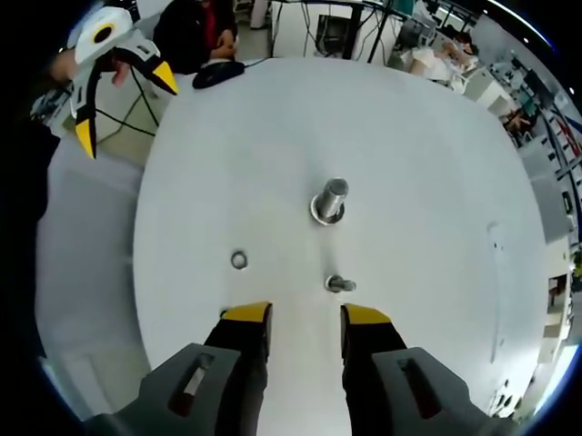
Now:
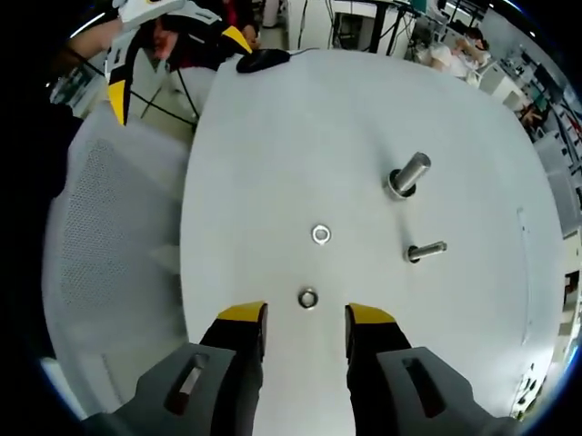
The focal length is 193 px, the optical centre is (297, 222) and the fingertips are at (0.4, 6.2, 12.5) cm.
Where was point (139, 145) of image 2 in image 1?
[100, 170]
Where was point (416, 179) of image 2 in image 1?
[335, 208]
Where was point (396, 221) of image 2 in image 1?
[320, 248]
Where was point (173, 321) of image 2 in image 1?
[130, 329]
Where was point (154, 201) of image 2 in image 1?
[113, 220]
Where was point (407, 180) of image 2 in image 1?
[329, 208]
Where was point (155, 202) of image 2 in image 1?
[114, 220]
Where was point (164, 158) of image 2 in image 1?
[121, 180]
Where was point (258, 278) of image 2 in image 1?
[188, 297]
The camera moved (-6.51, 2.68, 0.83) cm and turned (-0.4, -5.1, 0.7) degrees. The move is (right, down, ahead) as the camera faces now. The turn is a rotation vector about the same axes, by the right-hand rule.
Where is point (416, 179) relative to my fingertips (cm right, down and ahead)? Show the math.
Same point in image 1: (335, 208)
Lens distortion: too large to triangulate
Estimated depth ≈ 15.7 cm
Right of the camera ≈ 11.4 cm
Down from the camera ≈ -4.1 cm
Offset = (right, down, depth) − fingertips = (11.4, -4.1, 15.7) − (0.4, 6.2, 12.5) = (11.0, -10.3, 3.2) cm
Between the fingers? no
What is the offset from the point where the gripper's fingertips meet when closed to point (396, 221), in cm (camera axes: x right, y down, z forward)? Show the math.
Same point in image 1: (320, 248)
Lens distortion: too large to triangulate
Estimated depth ≈ 19.0 cm
Right of the camera ≈ 10.8 cm
Down from the camera ≈ -0.1 cm
Offset = (right, down, depth) − fingertips = (10.8, -0.1, 19.0) − (0.4, 6.2, 12.5) = (10.4, -6.3, 6.5) cm
Between the fingers? no
